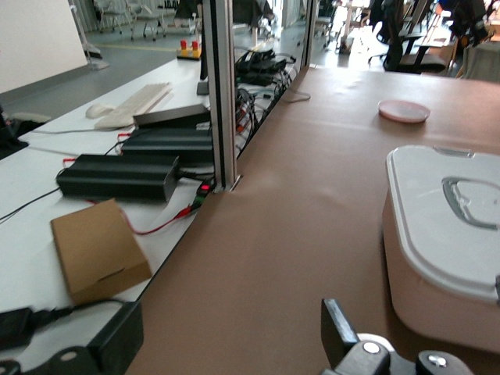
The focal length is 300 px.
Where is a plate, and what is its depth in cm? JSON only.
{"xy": [408, 112], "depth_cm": 108.1}
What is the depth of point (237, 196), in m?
0.700
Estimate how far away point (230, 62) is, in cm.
54.4
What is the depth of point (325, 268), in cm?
53.1
